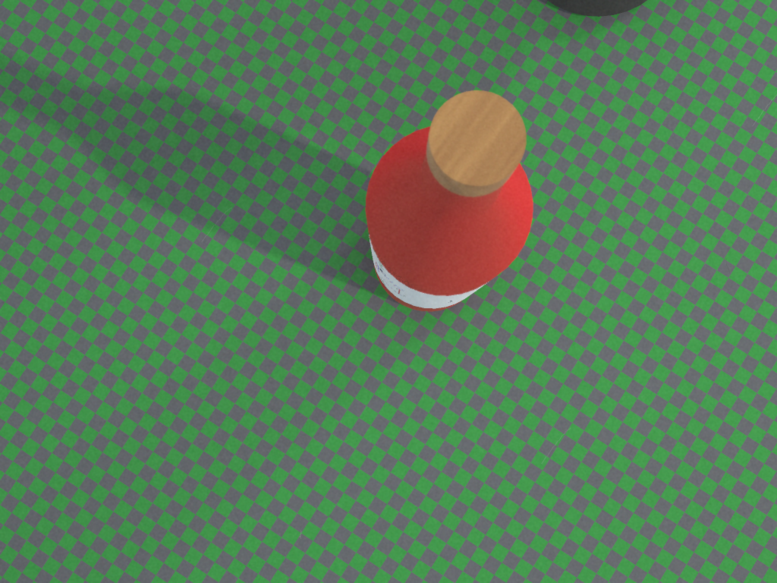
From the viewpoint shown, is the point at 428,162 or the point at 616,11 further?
the point at 616,11

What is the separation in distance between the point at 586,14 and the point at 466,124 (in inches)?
14.04

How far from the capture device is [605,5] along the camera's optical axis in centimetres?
53.5

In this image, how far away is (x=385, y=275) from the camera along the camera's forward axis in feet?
1.422

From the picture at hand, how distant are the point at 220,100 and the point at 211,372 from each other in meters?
0.189

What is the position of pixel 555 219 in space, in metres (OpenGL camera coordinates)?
(0.115, 0.049, -0.546)

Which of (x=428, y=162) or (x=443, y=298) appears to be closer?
(x=428, y=162)

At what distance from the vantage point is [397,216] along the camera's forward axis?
329mm

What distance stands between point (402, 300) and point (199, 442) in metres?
0.171

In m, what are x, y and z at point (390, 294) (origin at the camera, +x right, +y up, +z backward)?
(0.001, -0.002, -0.525)

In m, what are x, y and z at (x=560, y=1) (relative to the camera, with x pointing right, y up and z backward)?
(0.118, 0.199, -0.544)

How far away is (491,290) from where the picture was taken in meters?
0.542

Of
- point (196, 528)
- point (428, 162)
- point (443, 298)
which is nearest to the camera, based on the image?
point (428, 162)

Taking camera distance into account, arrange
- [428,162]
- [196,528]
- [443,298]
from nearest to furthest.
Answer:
[428,162] < [443,298] < [196,528]

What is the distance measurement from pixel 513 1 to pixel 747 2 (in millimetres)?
165

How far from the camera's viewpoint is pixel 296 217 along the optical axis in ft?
1.791

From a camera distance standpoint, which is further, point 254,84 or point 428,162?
point 254,84

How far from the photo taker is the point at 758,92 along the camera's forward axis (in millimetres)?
553

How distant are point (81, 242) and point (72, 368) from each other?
0.086 meters

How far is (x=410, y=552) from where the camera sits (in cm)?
52.9

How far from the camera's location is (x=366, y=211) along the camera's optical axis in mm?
357

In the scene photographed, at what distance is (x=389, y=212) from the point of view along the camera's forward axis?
1.097ft
